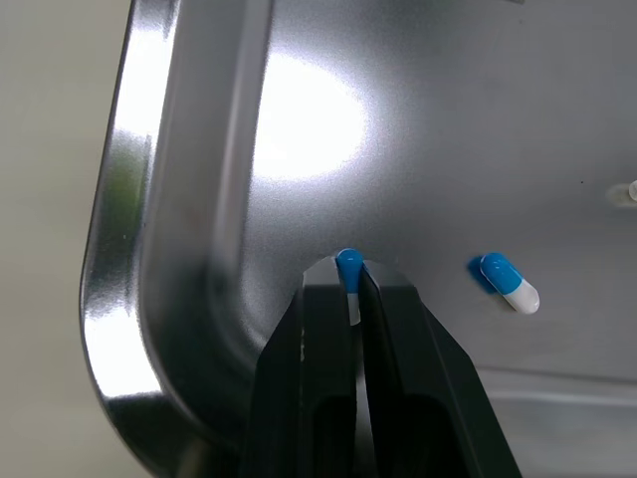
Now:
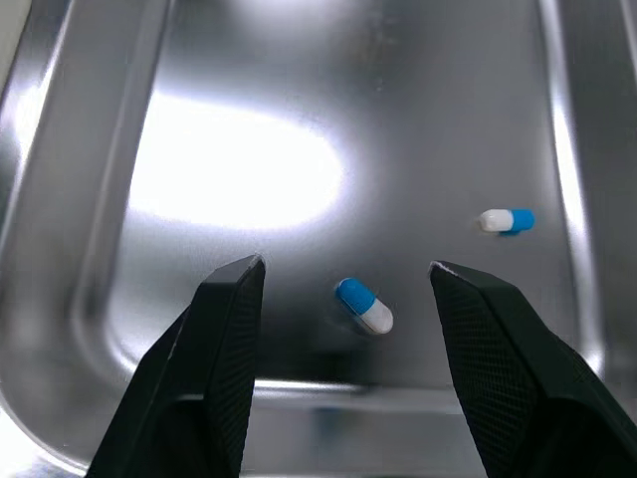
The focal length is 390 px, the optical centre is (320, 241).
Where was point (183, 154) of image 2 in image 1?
[305, 111]
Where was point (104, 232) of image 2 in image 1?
[229, 200]
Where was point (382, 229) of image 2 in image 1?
[520, 197]
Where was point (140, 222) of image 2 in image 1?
[265, 189]
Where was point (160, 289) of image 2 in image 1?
[291, 262]
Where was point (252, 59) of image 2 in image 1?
out of view
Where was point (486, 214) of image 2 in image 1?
[632, 181]
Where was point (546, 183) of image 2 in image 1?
out of view
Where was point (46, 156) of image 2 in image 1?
[179, 117]
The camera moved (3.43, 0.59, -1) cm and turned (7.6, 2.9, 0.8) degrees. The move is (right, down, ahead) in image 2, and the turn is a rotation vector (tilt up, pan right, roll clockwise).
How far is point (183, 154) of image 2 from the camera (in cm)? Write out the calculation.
In image 1: (305, 111)
Lens distortion: small
Corrected for the turn = (305, 111) rotated by (-7.6, -2.9, -0.8) degrees = (285, 166)
Disparity in x = 285 - 183 = 102 px
Pixels from centre = 285 - 320 = -35 px
Depth = (focal length · move right - pixels from centre · move ahead) / disparity = (390 · 3.43 - (-35) · (-1)) / 102 = (1337.7 - 35) / 102 = 1302.7 / 102 = 12.8 cm
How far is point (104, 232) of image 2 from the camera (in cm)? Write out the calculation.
In image 1: (229, 200)
Lens distortion: small
Corrected for the turn = (229, 200) rotated by (-7.6, -2.9, -0.8) degrees = (208, 253)
Disparity in x = 208 - 104 = 104 px
Pixels from centre = 208 - 320 = -112 px
Depth = (focal length · move right - pixels from centre · move ahead) / disparity = (390 · 3.43 - (-112) · (-1)) / 104 = (1337.7 - 112) / 104 = 1225.7 / 104 = 11.8 cm
